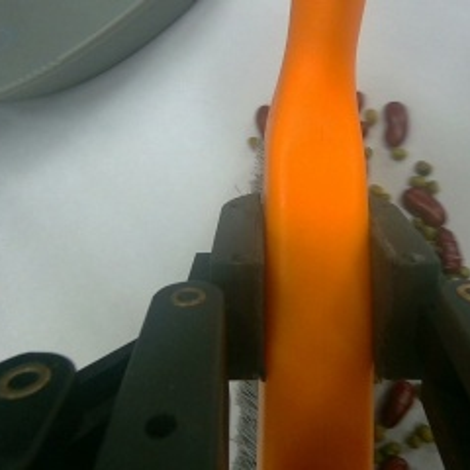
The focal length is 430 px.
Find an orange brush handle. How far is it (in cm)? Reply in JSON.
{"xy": [314, 406], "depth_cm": 8.0}
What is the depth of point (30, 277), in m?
0.177
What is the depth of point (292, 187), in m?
0.079
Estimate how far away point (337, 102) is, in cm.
7.8
